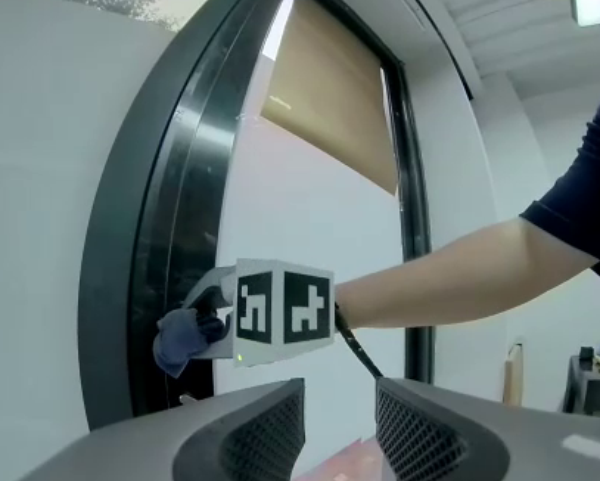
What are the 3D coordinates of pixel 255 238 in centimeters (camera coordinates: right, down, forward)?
(-8.6, -0.5, 43.8)

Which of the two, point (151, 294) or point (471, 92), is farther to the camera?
point (471, 92)

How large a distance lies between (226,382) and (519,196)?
57.76 inches

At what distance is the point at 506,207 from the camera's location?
0.895 meters

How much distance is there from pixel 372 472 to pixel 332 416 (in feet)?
1.246

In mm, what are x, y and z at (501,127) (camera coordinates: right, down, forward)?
(1133, -727, 952)

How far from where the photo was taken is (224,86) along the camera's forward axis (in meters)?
0.435

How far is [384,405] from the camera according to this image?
84 millimetres

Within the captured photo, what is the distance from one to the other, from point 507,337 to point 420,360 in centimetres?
34.5

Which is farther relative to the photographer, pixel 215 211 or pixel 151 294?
pixel 215 211

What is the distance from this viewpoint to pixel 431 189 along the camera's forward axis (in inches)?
33.08

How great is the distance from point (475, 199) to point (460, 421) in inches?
36.48

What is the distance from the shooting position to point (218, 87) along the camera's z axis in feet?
1.383

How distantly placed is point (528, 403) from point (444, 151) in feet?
4.376

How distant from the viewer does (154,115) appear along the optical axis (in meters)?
0.317

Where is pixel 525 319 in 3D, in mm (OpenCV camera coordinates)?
(1078, 339, 698)

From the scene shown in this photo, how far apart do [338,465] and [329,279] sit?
62.5cm

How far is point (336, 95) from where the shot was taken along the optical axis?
2.173 ft

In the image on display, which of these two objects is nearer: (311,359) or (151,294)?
(151,294)

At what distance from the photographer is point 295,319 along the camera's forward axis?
0.145m

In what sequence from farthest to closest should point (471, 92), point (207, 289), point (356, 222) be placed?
point (471, 92) > point (356, 222) > point (207, 289)

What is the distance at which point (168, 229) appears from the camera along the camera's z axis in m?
0.310

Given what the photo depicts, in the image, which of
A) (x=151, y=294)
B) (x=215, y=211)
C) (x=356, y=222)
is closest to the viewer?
(x=151, y=294)
